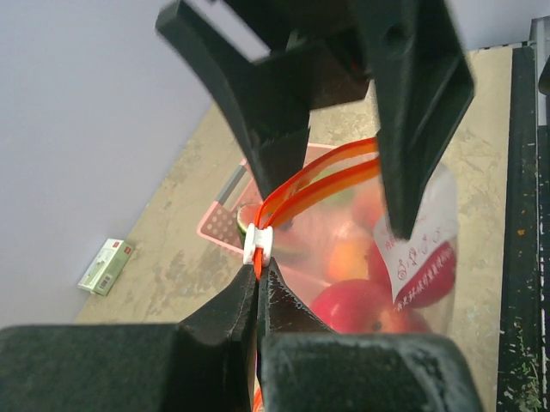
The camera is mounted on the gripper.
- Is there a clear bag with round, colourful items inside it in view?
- Yes, there is a clear bag with round, colourful items in it.
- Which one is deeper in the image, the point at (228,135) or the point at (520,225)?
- The point at (228,135)
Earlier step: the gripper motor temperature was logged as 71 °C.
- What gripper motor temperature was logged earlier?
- 71 °C.
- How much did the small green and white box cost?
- I can't tell its price.
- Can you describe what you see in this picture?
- Dark gripper fingers are near an orange-edged clear bag with a white slider, which holds round red and orange items, with a basket and a small green and white box on a beige surface behind it.
